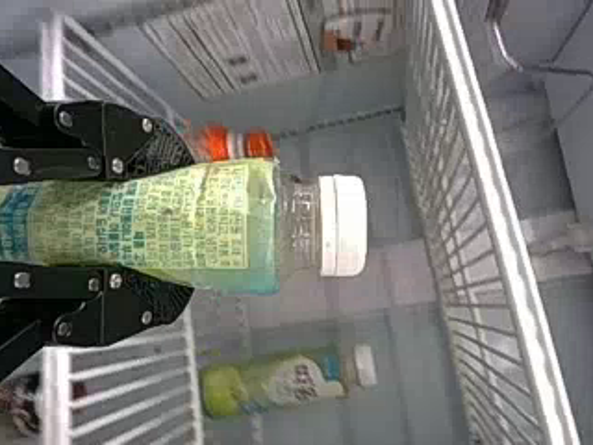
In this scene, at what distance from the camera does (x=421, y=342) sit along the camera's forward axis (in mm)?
536

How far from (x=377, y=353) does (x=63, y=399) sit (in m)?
0.393

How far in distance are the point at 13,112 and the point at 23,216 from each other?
53 mm

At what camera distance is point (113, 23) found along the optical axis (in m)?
0.356

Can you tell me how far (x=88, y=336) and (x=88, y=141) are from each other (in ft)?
0.195

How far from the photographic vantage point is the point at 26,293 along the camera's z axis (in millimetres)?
105

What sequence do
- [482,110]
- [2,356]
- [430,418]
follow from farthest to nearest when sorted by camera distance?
[430,418] → [482,110] → [2,356]

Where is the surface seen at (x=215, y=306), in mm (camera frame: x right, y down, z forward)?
(-114, 120, 582)

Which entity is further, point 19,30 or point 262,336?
point 262,336

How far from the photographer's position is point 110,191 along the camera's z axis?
0.144m

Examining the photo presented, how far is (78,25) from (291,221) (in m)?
0.320

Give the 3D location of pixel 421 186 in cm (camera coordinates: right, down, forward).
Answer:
(17.1, -4.9, 53.9)

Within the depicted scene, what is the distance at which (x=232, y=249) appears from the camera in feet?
0.462

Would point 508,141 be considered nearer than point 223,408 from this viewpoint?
No

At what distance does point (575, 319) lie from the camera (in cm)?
48.9

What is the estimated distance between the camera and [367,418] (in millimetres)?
536

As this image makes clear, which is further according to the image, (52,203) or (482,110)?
(482,110)

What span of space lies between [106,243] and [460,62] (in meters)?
0.216

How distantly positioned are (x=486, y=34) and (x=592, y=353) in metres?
0.408

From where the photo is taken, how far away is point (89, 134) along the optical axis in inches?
4.94

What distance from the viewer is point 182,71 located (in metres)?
0.433

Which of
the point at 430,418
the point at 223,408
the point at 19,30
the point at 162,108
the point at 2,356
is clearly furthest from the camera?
the point at 430,418

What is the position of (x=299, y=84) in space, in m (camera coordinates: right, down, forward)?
(0.004, -0.166, 0.483)
